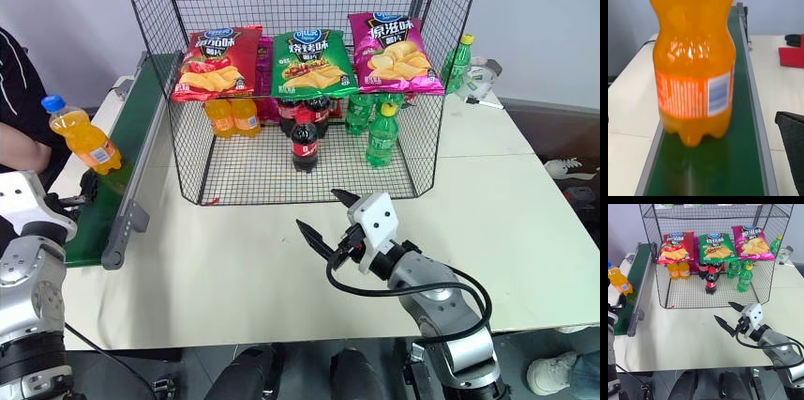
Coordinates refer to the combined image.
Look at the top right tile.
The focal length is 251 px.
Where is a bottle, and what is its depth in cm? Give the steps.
Position in the image: (694, 73)
Endpoints: (654, 46), (734, 46)
Span in the image = 734 - 654 = 80 px
Physical span ≈ 5.8 cm
Depth = focal length * physical span / span in the image = 251 * 5.8 / 80 = 18.2 cm
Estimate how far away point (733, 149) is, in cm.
18.6
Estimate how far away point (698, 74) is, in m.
0.17
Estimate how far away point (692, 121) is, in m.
0.19
